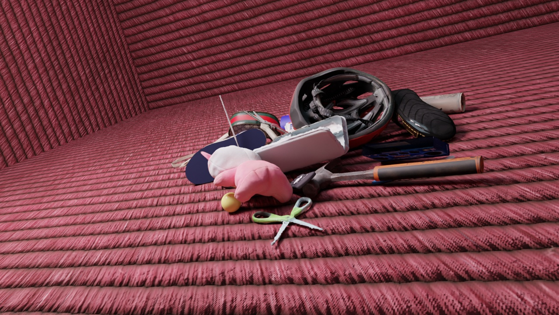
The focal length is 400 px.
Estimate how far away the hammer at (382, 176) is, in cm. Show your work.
Opposite edges: (305, 184), (483, 159)
True span across the view ≈ 33.9 cm
Apparent span = √((483 − 305)² + (184 − 159)²) = 180 px
Depth = focal length × true span / apparent span = 400 × 33.9 / 180 = 75.3 cm
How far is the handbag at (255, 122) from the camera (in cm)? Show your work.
Opposite edges: (229, 121), (287, 132)
True span across the view ≈ 17.8 cm
Apparent span = √((287 − 229)² + (132 − 121)²) = 59 px
Depth = focal length × true span / apparent span = 400 × 17.8 / 59 = 120.7 cm
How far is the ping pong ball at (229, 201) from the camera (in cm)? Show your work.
Opposite edges: (224, 194), (236, 211)
True span across the view ≈ 4.1 cm
Apparent span = √((236 − 224)² + (211 − 194)²) = 21 px
Depth = focal length × true span / apparent span = 400 × 4.1 / 21 = 78.1 cm
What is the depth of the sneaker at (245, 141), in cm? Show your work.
Opposite edges: (187, 179), (258, 129)
True span across the view ≈ 24.0 cm
Apparent span = √((258 − 187)² + (179 − 129)²) = 87 px
Depth = focal length × true span / apparent span = 400 × 24.0 / 87 = 110.3 cm
